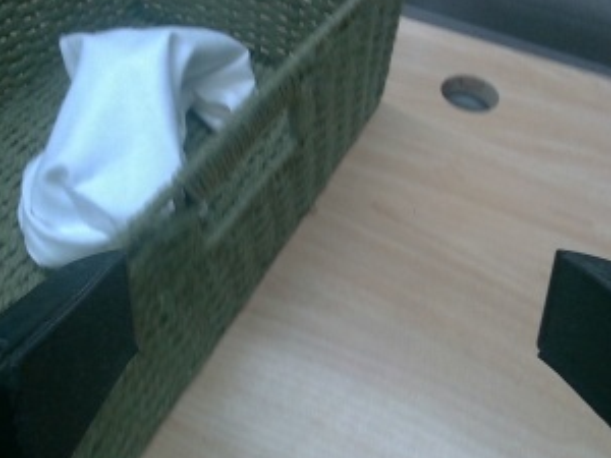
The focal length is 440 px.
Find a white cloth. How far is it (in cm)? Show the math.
Pixel: (125, 135)
Edges: (18, 222), (191, 27)
Span in pixels = sqrt((191 - 18)^2 + (222 - 27)^2) = 261 px
Actual span: about 16.2 cm
Depth = focal length * actual span / span in pixels = 440 * 16.2 / 261 = 27.3 cm
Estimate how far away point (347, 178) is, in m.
0.32
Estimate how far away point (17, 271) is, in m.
0.27
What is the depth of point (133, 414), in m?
0.19
